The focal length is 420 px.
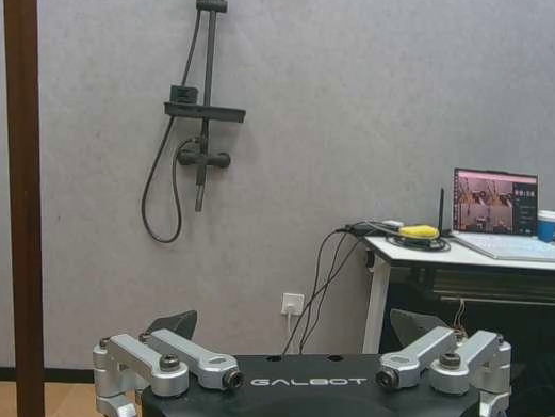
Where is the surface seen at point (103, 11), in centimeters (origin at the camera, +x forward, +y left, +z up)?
(146.6, 60.5, 68.6)

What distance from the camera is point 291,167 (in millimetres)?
1611

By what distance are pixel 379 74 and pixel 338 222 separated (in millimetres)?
580

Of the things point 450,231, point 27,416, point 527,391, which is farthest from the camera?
point 450,231

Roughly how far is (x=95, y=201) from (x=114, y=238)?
156 millimetres

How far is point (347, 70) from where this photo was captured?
5.174ft

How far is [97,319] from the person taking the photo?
1.62 m

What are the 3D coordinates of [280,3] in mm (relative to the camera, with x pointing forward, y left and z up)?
(1519, -11, 732)

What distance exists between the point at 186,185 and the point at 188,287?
0.40 metres

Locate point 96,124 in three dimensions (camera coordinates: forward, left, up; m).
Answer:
(1.517, 0.656, 0.304)

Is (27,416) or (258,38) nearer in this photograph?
(27,416)

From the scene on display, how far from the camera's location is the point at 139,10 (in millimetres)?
1476

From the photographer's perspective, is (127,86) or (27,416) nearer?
(27,416)

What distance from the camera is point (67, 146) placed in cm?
151.8

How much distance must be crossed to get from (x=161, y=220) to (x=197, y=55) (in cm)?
61.4

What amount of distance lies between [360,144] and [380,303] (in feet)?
1.97

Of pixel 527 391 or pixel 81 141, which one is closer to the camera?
pixel 527 391

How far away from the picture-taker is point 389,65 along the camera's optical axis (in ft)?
5.21

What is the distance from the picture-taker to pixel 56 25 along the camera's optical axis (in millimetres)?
1458

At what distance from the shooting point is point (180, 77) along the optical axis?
152.1cm

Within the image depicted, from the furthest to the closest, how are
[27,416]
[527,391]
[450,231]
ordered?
[450,231] → [527,391] → [27,416]

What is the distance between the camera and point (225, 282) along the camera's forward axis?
1.65m

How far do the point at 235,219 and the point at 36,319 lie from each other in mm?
882
